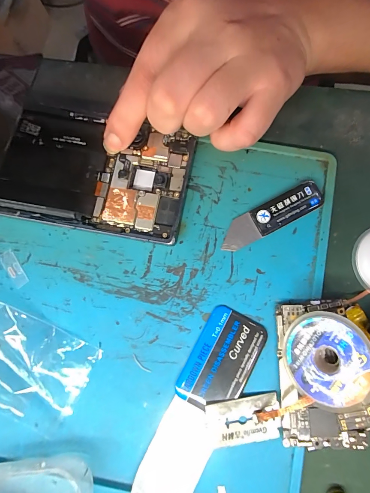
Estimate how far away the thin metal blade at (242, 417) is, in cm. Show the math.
Edges: (206, 421), (279, 407)
True size ≈ 4.0 cm
Size in pixels = √((279 - 206)² + (421 - 407)²) = 74 px
Focal length ≈ 270 px
Depth = focal length · true size / size in pixels = 270 · 4.0 / 74 = 14.6 cm
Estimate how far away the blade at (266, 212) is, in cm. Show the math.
Edges: (221, 245), (321, 192)
True size ≈ 6.9 cm
Size in pixels = √((321 - 221)² + (245 - 192)²) = 113 px
Depth = focal length · true size / size in pixels = 270 · 6.9 / 113 = 16.5 cm
